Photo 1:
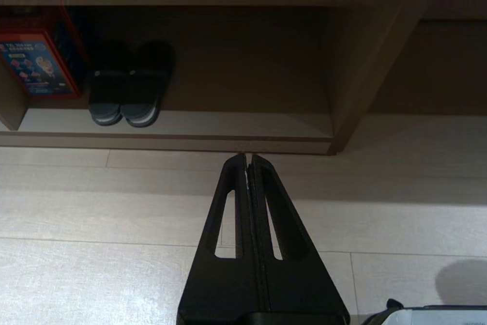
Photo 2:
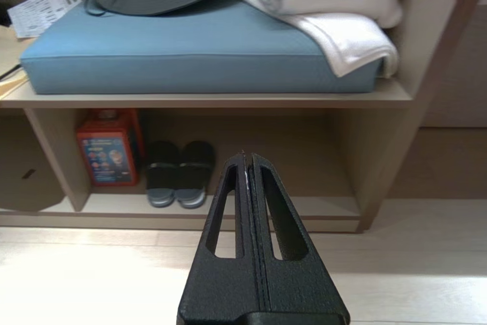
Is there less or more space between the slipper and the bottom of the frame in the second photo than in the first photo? less
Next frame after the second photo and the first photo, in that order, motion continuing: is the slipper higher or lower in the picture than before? higher
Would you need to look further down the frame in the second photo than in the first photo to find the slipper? yes
